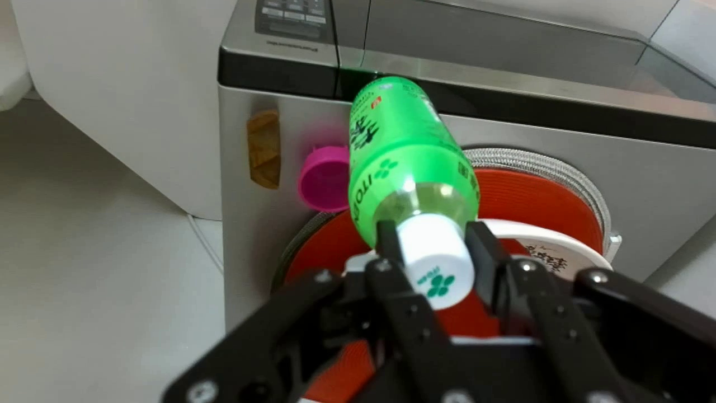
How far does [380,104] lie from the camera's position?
252 mm

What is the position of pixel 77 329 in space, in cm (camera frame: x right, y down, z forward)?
(-41.7, 18.8, 60.7)

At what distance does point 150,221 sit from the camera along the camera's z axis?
2.522ft

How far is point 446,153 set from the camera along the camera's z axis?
0.629ft

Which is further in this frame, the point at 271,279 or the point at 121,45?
the point at 121,45

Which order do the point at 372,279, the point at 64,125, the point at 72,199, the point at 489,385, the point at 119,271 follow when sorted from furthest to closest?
the point at 64,125, the point at 72,199, the point at 119,271, the point at 372,279, the point at 489,385

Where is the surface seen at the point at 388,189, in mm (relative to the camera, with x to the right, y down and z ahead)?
(13, -6, 186)

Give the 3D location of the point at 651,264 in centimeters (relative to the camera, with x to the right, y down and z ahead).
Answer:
(37.2, 7.8, 52.3)

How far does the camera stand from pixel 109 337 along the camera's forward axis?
0.611 m

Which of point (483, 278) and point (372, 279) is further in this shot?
point (483, 278)

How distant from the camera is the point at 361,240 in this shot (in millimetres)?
407

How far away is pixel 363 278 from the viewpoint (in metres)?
0.129

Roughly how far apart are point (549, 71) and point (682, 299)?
1.214ft

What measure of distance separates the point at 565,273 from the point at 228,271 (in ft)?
1.199

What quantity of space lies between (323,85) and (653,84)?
1.213 ft

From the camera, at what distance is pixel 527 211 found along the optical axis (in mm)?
408

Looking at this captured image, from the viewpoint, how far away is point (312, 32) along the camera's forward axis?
1.169ft

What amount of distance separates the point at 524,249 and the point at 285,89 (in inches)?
11.32

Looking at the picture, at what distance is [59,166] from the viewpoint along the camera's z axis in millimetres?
801

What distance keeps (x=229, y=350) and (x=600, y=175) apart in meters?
0.421

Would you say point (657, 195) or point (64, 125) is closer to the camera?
point (657, 195)

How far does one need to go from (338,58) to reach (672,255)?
522 millimetres

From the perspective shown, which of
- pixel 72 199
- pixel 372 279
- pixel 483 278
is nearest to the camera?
pixel 372 279
